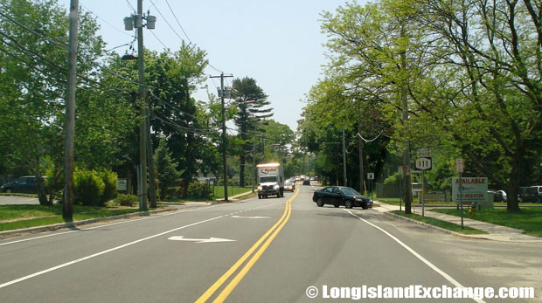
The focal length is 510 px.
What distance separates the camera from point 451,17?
24.5 metres

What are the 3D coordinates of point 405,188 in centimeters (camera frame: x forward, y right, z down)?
(2839, 743, 203)

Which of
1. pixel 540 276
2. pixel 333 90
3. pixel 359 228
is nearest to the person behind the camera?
pixel 540 276

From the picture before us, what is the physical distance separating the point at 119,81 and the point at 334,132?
1672 inches

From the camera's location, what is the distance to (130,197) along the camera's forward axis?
1423 inches

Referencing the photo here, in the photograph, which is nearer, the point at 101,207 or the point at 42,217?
the point at 42,217

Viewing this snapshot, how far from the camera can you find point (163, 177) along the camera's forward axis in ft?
159

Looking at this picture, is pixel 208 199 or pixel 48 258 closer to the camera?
pixel 48 258

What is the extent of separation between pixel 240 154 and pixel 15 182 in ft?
93.5

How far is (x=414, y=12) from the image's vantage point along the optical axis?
968 inches

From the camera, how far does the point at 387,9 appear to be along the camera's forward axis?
2661 centimetres

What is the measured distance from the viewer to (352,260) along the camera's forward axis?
1080cm

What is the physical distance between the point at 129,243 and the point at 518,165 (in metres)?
20.4

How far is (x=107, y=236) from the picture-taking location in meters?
15.6

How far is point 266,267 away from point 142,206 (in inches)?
819

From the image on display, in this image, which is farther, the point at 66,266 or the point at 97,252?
the point at 97,252

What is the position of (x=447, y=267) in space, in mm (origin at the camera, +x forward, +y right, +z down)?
(10195, 3502, 2311)

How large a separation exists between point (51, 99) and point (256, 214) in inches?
483

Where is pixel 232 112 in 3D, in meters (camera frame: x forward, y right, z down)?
(57.50, -4.26, -4.41)

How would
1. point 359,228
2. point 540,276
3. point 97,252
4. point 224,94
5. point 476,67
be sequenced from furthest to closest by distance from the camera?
point 224,94 → point 476,67 → point 359,228 → point 97,252 → point 540,276

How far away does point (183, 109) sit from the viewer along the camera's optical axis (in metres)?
57.0

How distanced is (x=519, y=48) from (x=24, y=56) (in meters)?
24.4

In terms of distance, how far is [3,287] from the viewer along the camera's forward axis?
26.0 ft
